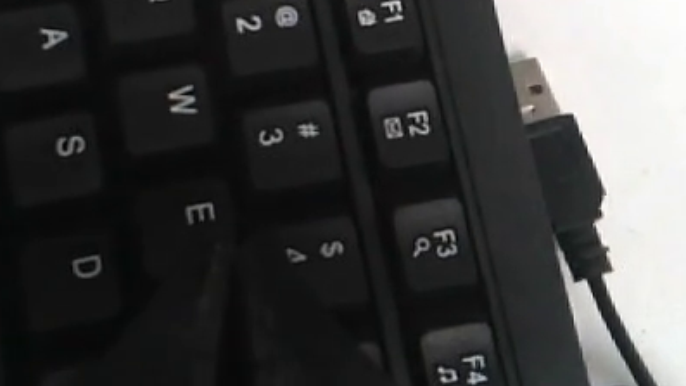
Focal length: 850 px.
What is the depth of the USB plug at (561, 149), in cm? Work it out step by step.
Actual size ~ 4.1 cm
Endpoints: (535, 59), (598, 275)
Size in pixels = sqrt((598 - 535)**2 + (275 - 59)**2) = 225 px
Depth = focal length * actual size / size in pixels = 850 * 4.1 / 225 = 15.5 cm
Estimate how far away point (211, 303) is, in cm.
9.5
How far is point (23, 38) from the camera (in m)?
0.140
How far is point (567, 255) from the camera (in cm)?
15.0
